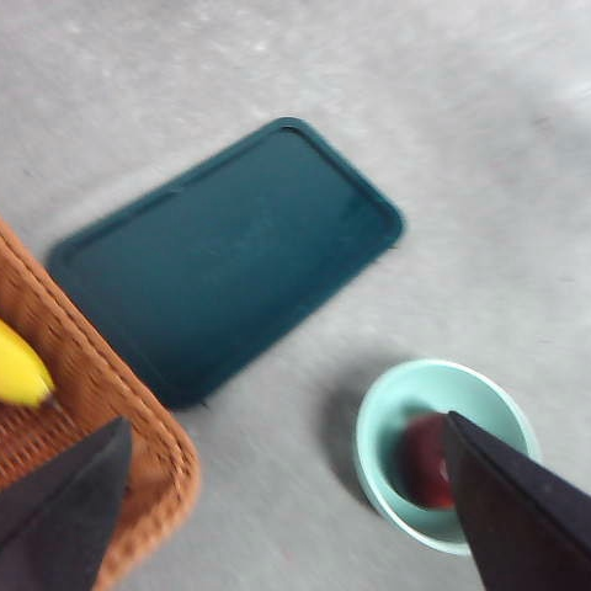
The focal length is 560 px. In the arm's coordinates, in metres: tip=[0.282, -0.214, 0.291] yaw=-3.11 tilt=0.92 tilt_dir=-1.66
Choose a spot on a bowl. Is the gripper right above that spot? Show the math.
Bowl: at (378, 419)
Going straight down, the gripper lands at: (224, 570)
Gap right in the picture ≈ 0.105 m
Gap up in the picture ≈ 0.097 m
Picture right, in the arm's axes = (cos(yaw), sin(yaw)) = (cos(-3.11), sin(-3.11)) = (-1.000, -0.032)
Picture up, in the arm's axes = (-sin(yaw), cos(yaw)) = (0.032, -1.000)
Move = gap right · picture right + gap up · picture up = 0.105 · (-1.000, -0.032) + 0.097 · (0.032, -1.000) = (-0.102, -0.100) m
New position = tip + move = (0.282, -0.214) + (-0.102, -0.100) = (0.180, -0.314) m
Distance to move = √((-0.102)² + (-0.100)²) = 0.143 m
Lined up (within 0.02 m)? 0.143 ≥ 0.02, so no
